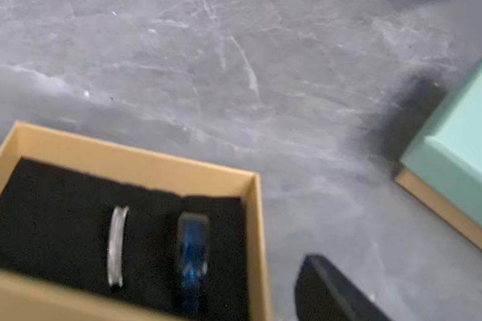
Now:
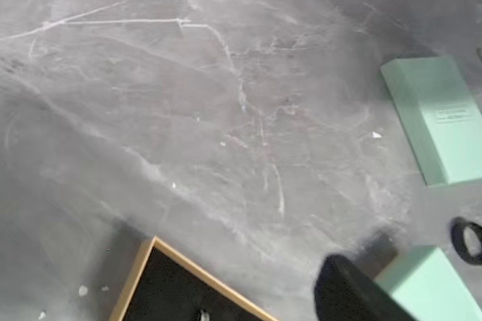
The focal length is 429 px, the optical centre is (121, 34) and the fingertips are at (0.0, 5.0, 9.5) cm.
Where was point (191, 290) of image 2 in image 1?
[95, 192]
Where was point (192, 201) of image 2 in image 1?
[116, 105]
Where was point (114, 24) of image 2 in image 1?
out of view
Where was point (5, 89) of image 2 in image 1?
out of view
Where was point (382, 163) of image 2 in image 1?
out of view
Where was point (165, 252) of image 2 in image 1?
[47, 155]
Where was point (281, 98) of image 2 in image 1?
out of view
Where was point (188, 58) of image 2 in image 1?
out of view
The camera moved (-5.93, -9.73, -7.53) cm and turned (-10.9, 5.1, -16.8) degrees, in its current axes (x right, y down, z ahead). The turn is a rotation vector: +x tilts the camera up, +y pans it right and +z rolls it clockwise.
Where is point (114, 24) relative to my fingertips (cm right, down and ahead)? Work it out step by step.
Same point in image 1: out of view, so can't triangulate
Estimated depth ≈ 28.0 cm
Right of the camera = (x - centre x) · depth / focal length = (114 - 121) · 28.0 / 429 = -0.5 cm
Down from the camera = (y - centre y) · depth / focal length = (24 - 34) · 28.0 / 429 = -0.7 cm
Offset = (right, down, depth) - fingertips = (-0.5, -0.7, 28.0) - (0.0, 5.0, 9.5) = (-0.5, -5.7, 18.5) cm
Between the fingers? no
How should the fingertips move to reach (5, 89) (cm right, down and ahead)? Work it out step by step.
Same point in image 1: out of view, so can't triangulate
Estimated depth ≈ 24.6 cm
Right of the camera ≈ -6.7 cm
Down from the camera ≈ 2.9 cm
Offset = (right, down, depth) - fingertips = (-6.7, 2.9, 24.6) - (0.0, 5.0, 9.5) = (-6.7, -2.1, 15.1) cm
Between the fingers? no
